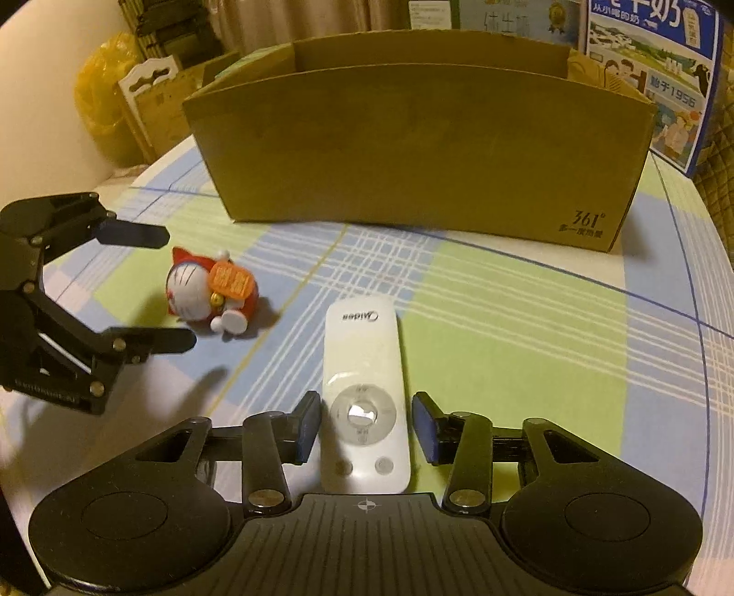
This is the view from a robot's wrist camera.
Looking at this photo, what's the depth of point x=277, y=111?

19.7 cm.

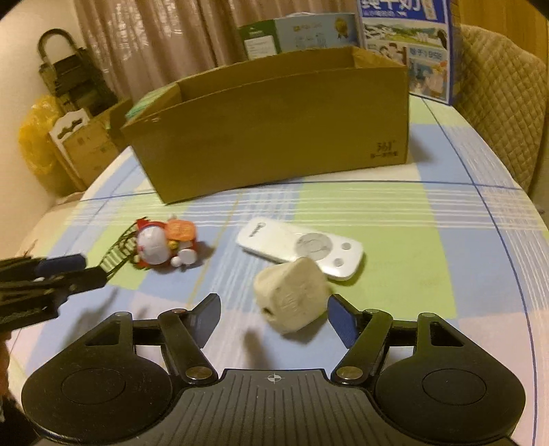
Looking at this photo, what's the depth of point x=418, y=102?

43.2 cm.

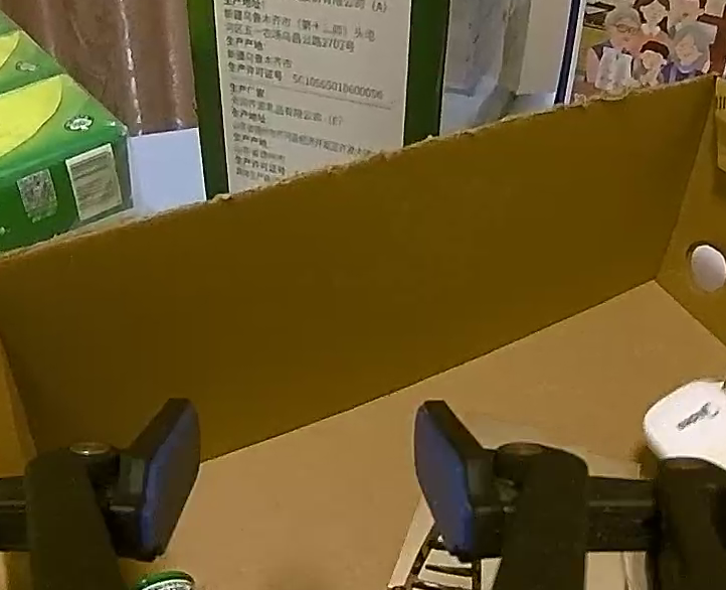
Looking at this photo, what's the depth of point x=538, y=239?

32.1 cm.

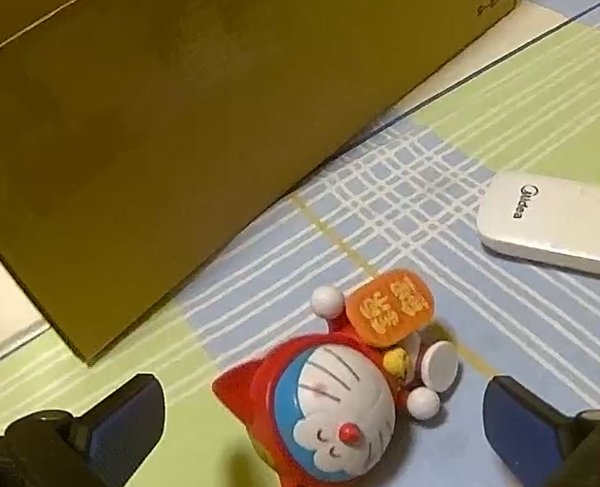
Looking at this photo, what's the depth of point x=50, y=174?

19.1 cm.

